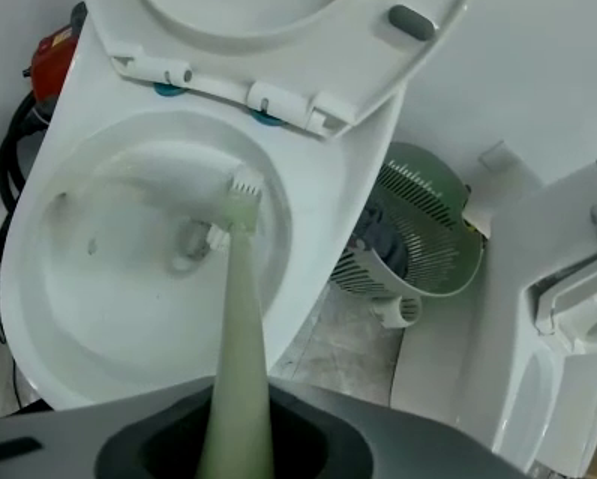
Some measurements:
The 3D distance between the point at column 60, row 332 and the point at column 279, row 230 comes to 31.9 cm.
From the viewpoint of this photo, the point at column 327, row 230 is 24.6 cm away.
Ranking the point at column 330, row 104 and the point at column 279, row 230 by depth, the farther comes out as the point at column 279, row 230.
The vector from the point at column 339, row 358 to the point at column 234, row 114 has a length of 64.1 cm.
